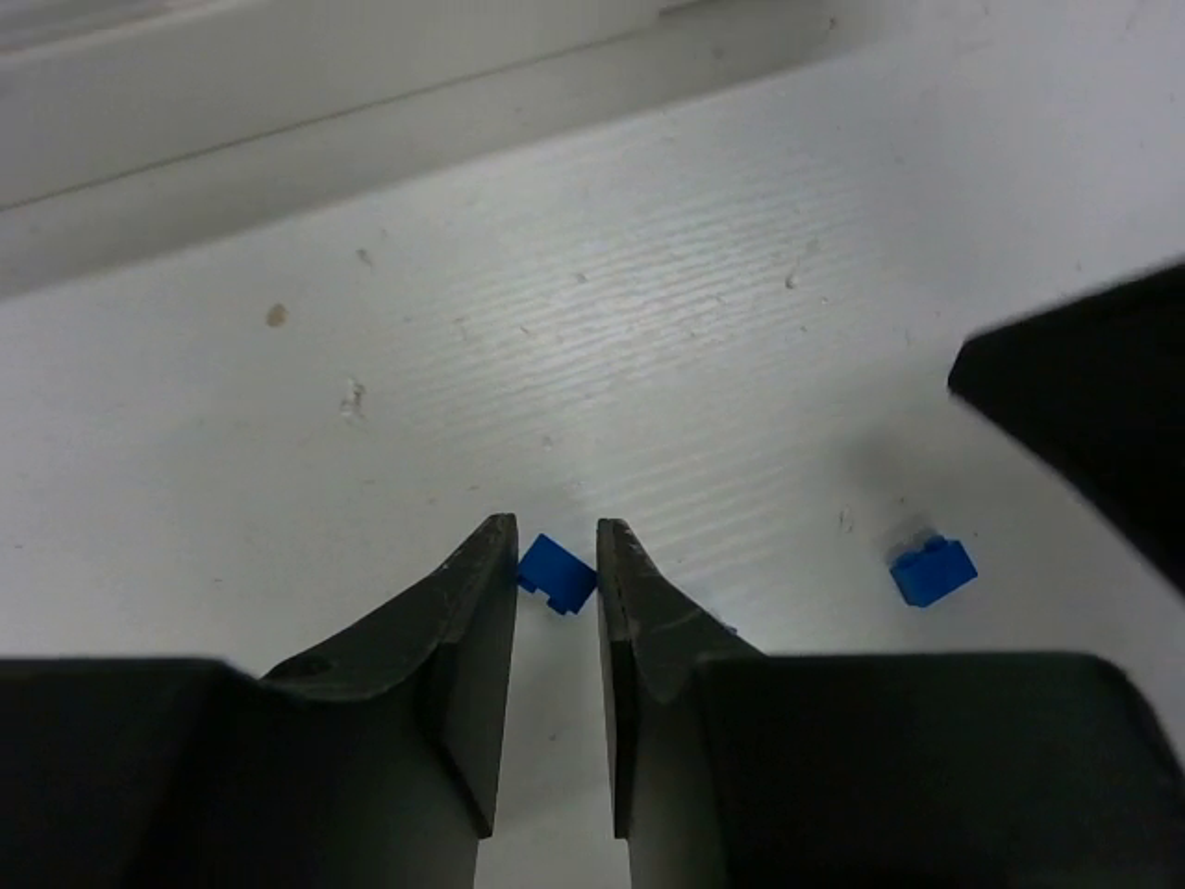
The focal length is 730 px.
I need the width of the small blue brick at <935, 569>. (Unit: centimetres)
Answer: 1 cm
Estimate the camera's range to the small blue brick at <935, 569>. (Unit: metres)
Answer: 0.17 m
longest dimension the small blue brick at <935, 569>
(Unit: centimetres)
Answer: 2 cm
